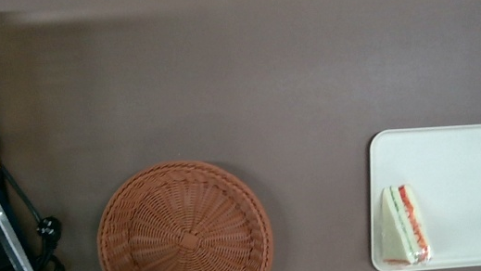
the wedge at (x=405, y=226) breadth: 70 mm.
true length of the wedge at (x=405, y=226): 141 mm.
the wedge at (x=405, y=226) observed depth: 611 mm.
